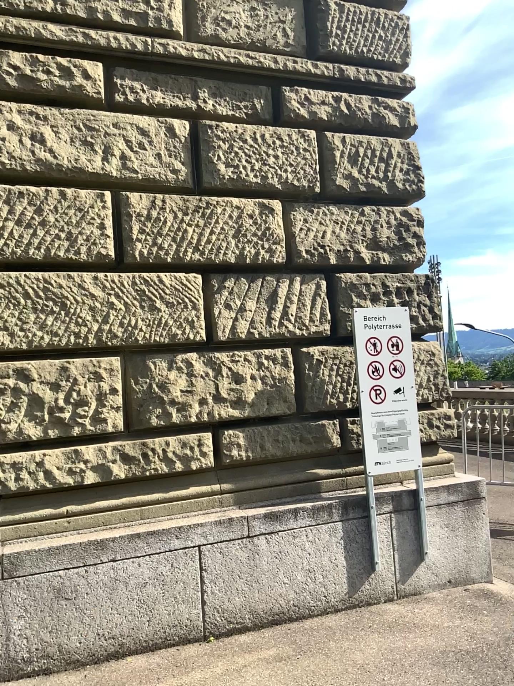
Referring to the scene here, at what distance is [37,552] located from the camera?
303cm

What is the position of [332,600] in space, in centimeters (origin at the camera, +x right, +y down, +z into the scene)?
(47, 164, 355)

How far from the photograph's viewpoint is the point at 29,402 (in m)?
3.19

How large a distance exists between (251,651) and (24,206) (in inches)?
110

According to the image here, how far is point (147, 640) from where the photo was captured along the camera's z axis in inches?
125

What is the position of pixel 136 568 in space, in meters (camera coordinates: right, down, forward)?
(-0.67, 1.30, 3.20)

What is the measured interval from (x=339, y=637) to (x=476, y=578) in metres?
1.32

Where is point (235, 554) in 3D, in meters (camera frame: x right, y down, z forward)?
(-0.12, 1.30, 3.40)

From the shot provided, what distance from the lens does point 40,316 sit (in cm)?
327

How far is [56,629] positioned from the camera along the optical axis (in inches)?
119

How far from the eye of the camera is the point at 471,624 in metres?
3.34

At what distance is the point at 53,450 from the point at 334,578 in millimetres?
1889

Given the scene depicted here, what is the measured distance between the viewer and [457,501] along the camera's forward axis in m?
4.00

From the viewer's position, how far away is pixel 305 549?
356 centimetres

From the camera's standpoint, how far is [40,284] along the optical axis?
3.28m
